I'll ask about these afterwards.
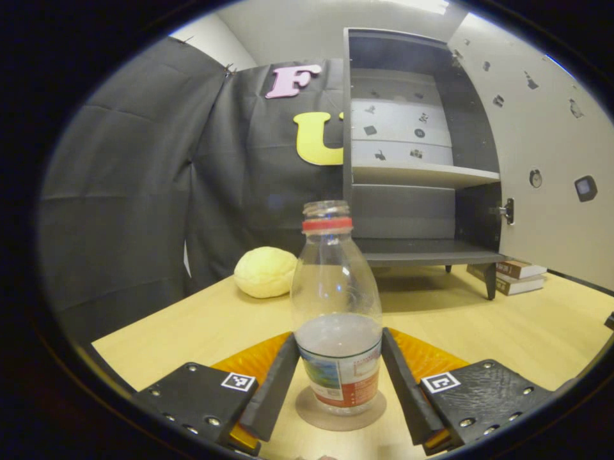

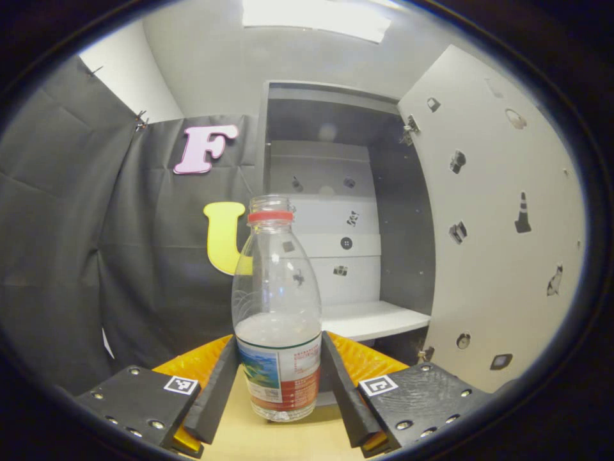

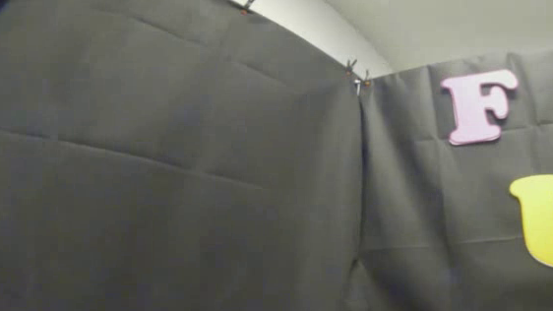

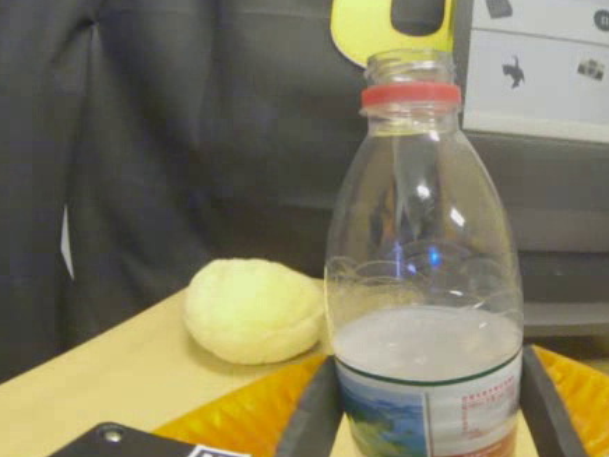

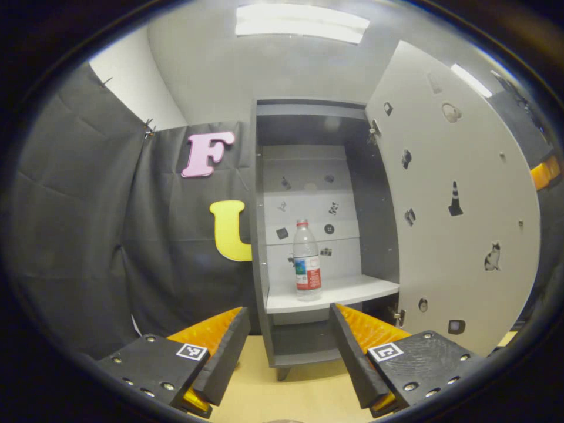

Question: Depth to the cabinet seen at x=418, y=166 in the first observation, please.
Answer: about 0.366 m

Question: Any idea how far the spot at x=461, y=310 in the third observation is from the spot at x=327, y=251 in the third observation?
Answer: about 0.476 m

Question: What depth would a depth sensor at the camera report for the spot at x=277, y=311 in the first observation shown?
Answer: about 0.434 m

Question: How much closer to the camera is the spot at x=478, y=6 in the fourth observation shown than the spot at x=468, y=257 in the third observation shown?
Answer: 0.135 m

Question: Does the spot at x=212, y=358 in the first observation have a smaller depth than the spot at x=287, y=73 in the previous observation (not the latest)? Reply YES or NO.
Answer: YES

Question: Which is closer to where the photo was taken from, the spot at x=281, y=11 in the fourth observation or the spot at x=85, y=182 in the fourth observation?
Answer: the spot at x=281, y=11 in the fourth observation

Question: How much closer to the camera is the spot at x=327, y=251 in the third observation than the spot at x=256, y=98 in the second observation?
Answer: 0.888 m

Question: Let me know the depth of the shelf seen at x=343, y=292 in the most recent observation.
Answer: about 0.482 m

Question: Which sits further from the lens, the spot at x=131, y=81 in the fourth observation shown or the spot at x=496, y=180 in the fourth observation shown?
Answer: the spot at x=131, y=81 in the fourth observation shown

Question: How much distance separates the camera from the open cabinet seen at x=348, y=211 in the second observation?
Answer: about 0.691 m

